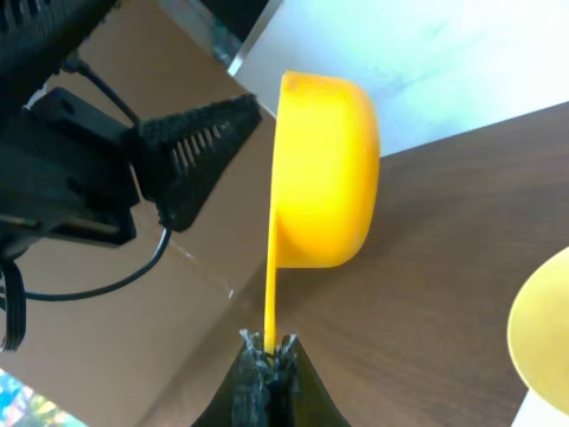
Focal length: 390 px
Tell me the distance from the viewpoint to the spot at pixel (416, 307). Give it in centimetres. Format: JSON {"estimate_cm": 43.6}
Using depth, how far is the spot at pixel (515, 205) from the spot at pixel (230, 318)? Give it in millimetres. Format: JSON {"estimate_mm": 612}
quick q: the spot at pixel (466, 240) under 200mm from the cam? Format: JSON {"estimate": false}
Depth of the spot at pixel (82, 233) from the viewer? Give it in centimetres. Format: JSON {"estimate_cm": 17.6}
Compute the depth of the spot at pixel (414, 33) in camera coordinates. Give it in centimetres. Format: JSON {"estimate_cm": 55.7}
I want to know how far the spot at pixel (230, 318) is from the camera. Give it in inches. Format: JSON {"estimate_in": 33.4}
